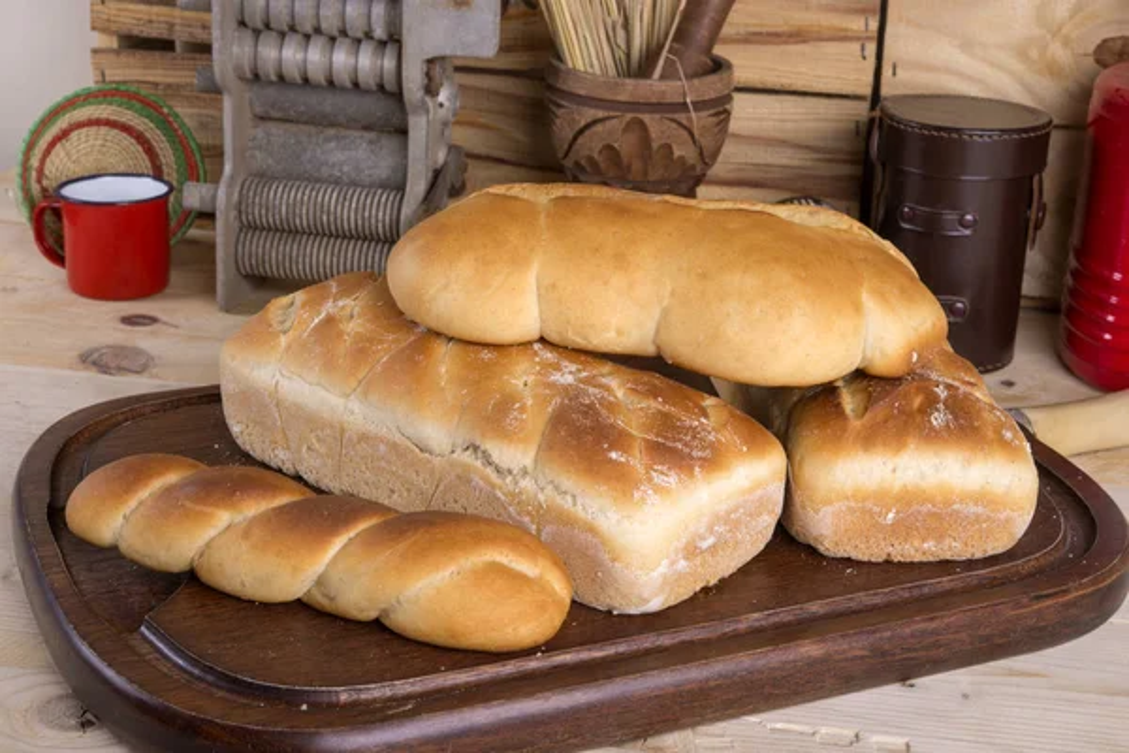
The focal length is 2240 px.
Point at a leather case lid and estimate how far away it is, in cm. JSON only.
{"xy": [962, 136], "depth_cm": 131.2}
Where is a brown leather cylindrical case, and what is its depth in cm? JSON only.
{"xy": [962, 208], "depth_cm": 133.1}
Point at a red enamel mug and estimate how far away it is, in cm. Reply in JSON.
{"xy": [110, 234], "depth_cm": 142.7}
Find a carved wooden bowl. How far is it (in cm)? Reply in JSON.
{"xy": [638, 127], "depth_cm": 133.7}
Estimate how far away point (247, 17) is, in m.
1.367
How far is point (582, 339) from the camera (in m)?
1.119
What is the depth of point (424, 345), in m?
1.133
